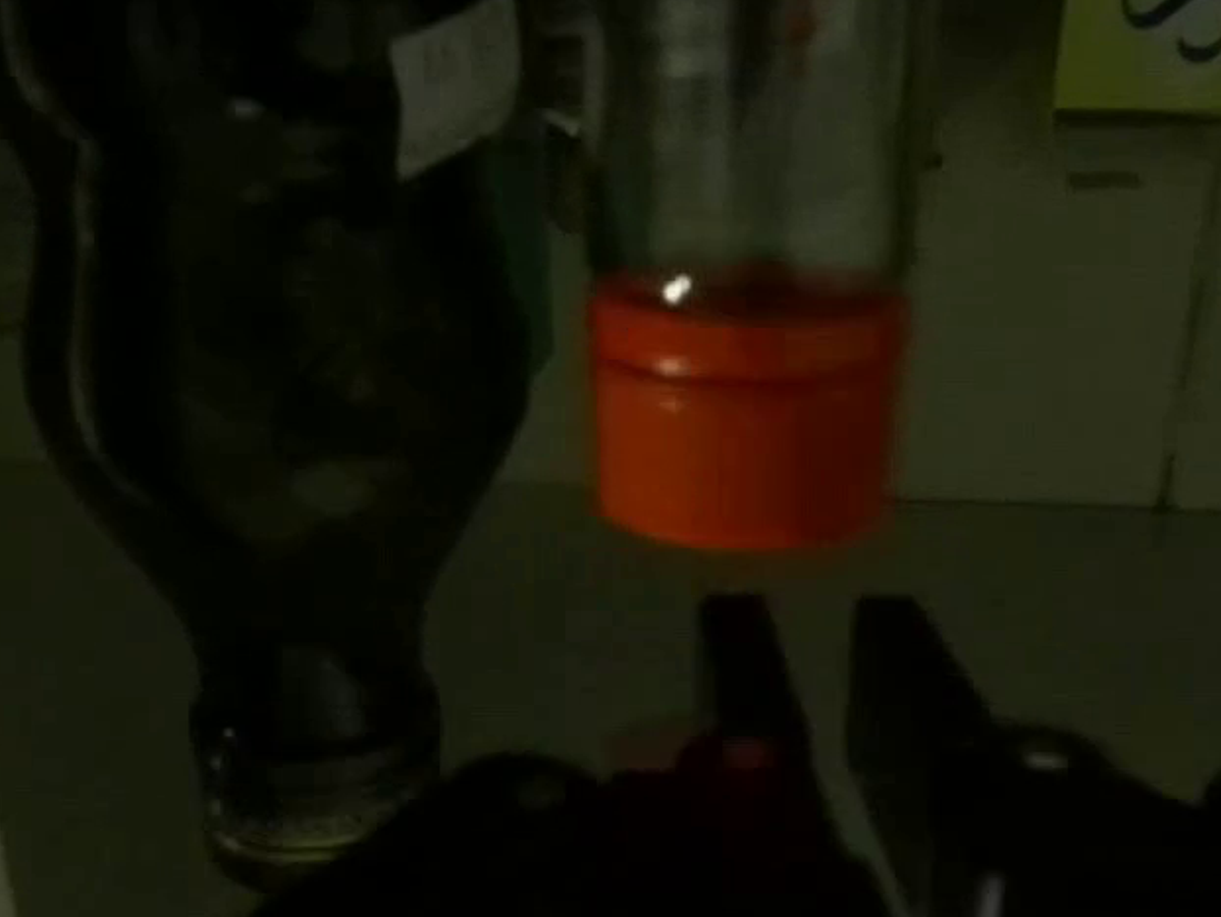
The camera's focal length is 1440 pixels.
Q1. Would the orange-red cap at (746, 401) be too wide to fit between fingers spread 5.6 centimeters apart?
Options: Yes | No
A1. No

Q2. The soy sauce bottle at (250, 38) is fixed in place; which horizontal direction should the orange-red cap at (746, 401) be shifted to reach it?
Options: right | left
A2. left

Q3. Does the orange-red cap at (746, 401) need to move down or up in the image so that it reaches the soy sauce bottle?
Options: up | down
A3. up

